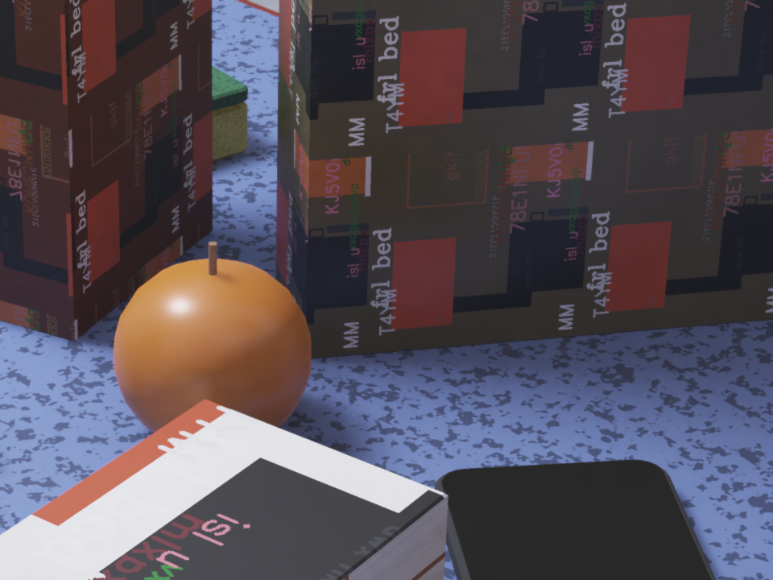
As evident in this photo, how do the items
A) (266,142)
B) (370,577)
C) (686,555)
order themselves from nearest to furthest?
(370,577) → (686,555) → (266,142)

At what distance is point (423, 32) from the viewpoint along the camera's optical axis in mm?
806

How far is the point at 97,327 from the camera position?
0.868m

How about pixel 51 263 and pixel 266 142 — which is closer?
pixel 51 263

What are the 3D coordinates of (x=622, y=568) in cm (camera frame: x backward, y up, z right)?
(-73.9, -7.8, 6.6)

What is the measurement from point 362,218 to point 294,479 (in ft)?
0.445

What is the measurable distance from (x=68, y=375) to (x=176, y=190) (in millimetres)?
90

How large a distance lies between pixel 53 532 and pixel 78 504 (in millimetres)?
15

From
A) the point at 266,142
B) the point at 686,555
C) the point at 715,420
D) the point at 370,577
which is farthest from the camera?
the point at 266,142

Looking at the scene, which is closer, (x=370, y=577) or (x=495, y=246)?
(x=370, y=577)

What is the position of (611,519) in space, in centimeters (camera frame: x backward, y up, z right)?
(-76.1, -6.6, 6.5)

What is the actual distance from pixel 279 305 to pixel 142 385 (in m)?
0.047

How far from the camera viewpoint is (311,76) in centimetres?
80.5

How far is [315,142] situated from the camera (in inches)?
32.12

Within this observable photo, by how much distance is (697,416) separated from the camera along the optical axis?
0.829 m

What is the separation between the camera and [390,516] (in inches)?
27.78

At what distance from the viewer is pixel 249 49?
3.526 ft

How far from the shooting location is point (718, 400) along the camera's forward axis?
838 mm

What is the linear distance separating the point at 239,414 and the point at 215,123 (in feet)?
0.797

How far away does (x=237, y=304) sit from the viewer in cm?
77.6

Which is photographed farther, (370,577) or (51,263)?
(51,263)

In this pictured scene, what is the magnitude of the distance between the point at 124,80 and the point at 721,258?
20.5 centimetres

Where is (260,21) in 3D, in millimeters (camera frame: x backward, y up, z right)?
(-1101, 113, -53)
